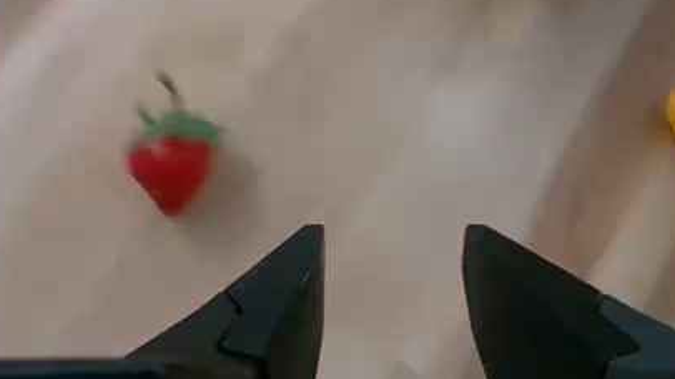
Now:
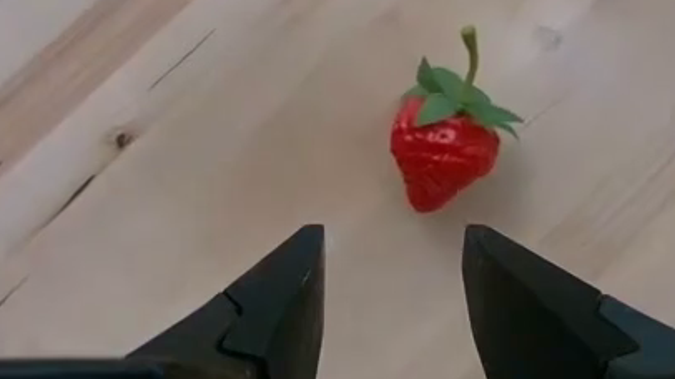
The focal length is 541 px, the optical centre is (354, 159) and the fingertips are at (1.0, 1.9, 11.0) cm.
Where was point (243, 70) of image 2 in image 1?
[12, 144]
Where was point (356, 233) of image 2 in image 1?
[125, 246]
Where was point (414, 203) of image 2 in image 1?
[164, 212]
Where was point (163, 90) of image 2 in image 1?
out of view
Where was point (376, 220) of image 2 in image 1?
[140, 232]
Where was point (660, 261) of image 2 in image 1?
[372, 223]
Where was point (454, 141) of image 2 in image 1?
[172, 156]
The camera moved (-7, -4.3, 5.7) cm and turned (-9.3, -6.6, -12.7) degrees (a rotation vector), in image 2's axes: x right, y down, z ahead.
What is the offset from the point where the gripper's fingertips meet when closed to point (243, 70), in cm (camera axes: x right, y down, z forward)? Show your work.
Same point in image 1: (12, 144)
Lens distortion: small
With the camera's turn undone = (12, 144) rotated by (9.3, 6.6, 12.7) degrees = (106, -7)
Shift in x = 106 - 243 = -137 px
Pixels from centre = 106 - 354 = -248 px
Depth = (focal length * move right - pixels from centre * move ahead) / shift = (541 * (-7) - (-248) * 5.7) / (-137) = (-3787 - (-1413.6)) / (-137) = -2373.4 / (-137) = 17.3 cm
Right of the camera = (x - centre x) * depth / focal length = (243 - 354) * 17.3 / 541 = -3.5 cm
Down from the camera = (y - centre y) * depth / focal length = (70 - 159) * 17.3 / 541 = -2.8 cm
Offset = (right, down, depth) - fingertips = (-3.5, -2.8, 17.3) - (1.0, 1.9, 11.0) = (-4.5, -4.7, 6.3) cm
Between the fingers? no
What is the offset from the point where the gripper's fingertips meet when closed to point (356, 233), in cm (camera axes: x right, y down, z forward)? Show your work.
Same point in image 1: (125, 246)
Lens distortion: small
With the camera's turn undone = (125, 246) rotated by (9.3, 6.6, 12.7) degrees = (193, 113)
Shift in x = 193 - 356 = -163 px
Pixels from centre = 193 - 354 = -161 px
Depth = (focal length * move right - pixels from centre * move ahead) / shift = (541 * (-7) - (-161) * 5.7) / (-163) = (-3787 - (-917.7)) / (-163) = -2869.3 / (-163) = 17.6 cm
Right of the camera = (x - centre x) * depth / focal length = (356 - 354) * 17.6 / 541 = 0.1 cm
Down from the camera = (y - centre y) * depth / focal length = (233 - 159) * 17.6 / 541 = 2.4 cm
Offset = (right, down, depth) - fingertips = (0.1, 2.4, 17.6) - (1.0, 1.9, 11.0) = (-0.9, 0.5, 6.6) cm
Between the fingers? no
